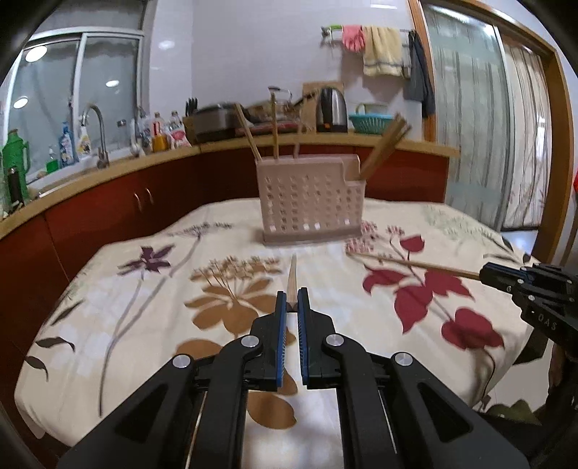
d(the spot at pixel (334, 227), the spot at pixel (416, 248)) (centimetres):
15.9
the spot at pixel (259, 371) camera depth (centimetres):
6.6
measured depth of the spot at pixel (334, 227) (centimetres):
38.4
the spot at pixel (297, 232) depth from viewpoint (centimetres):
38.1
estimated depth of the spot at pixel (125, 269) (centimetres):
33.1
